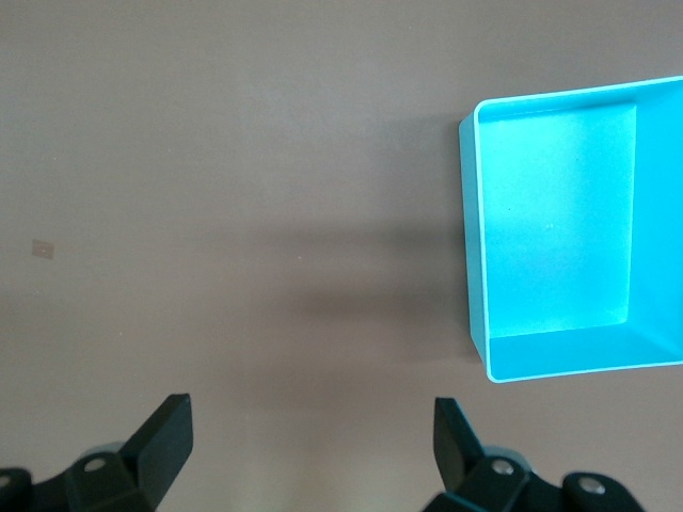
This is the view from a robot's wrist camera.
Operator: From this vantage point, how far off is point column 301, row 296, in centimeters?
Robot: about 57.7 cm
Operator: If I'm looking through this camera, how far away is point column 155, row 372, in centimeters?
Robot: about 60.5 cm
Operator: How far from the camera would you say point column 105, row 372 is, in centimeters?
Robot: about 60.7 cm
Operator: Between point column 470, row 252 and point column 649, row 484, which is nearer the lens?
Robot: point column 470, row 252
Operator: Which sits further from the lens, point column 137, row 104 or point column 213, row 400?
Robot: point column 213, row 400
